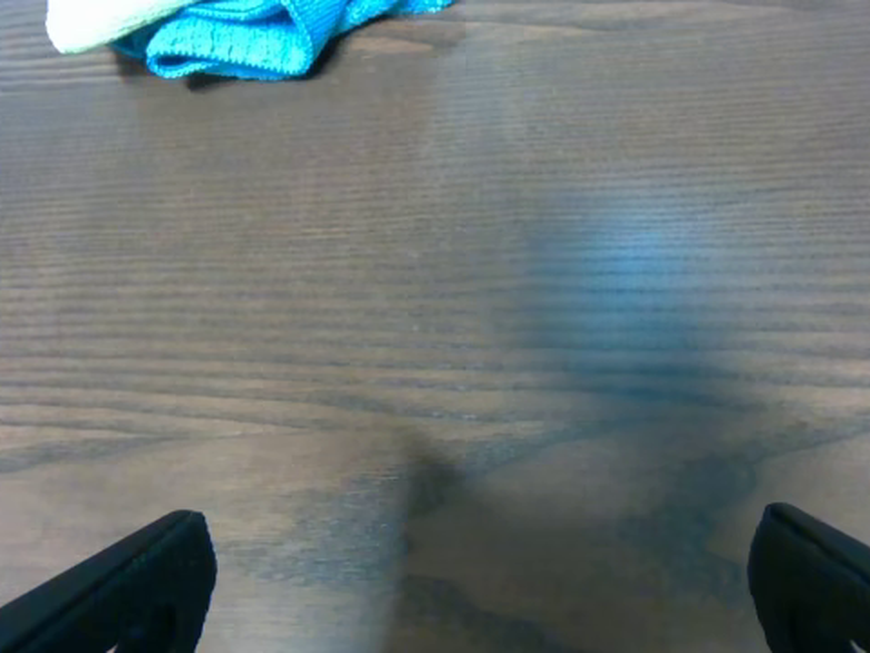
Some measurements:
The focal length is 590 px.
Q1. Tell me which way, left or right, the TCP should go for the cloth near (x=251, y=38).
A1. left

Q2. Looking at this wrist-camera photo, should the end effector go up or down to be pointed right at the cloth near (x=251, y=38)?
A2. up

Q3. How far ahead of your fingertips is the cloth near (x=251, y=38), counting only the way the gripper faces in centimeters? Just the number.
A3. 21.3

